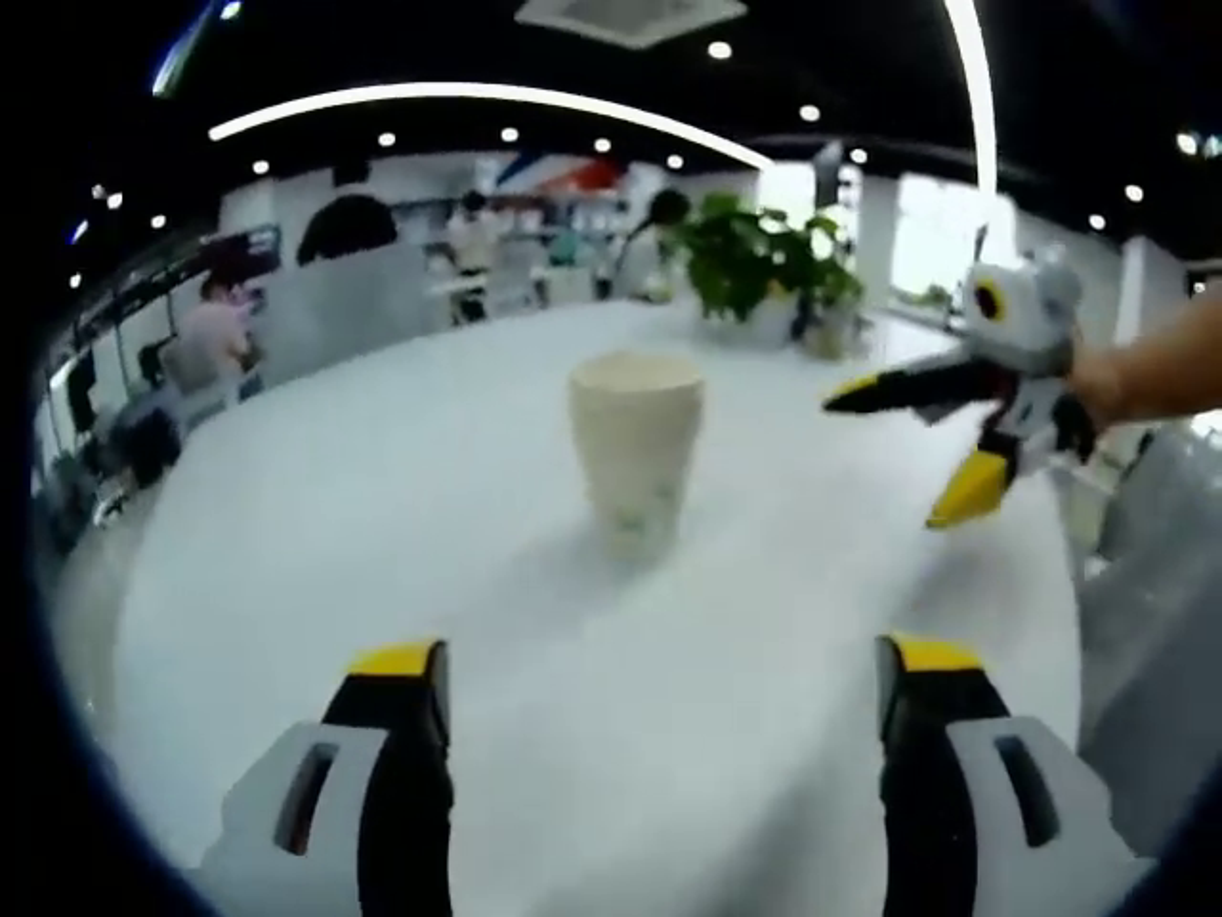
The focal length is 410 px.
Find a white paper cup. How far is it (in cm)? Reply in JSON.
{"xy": [634, 402], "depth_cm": 18.5}
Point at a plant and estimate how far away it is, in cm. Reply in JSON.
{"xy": [745, 256], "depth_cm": 61.2}
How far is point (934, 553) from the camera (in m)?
0.25
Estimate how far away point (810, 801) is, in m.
0.12
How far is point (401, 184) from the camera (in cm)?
314.8
